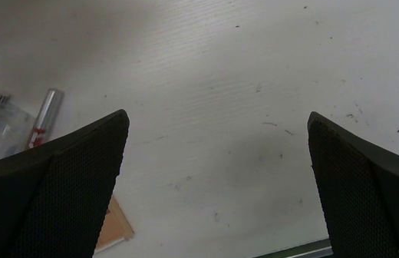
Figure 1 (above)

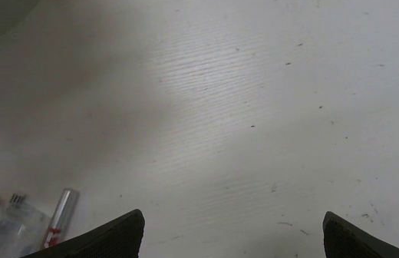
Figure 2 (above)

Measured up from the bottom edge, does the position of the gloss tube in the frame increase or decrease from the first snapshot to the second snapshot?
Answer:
Decrease
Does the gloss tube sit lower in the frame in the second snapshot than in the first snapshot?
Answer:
Yes
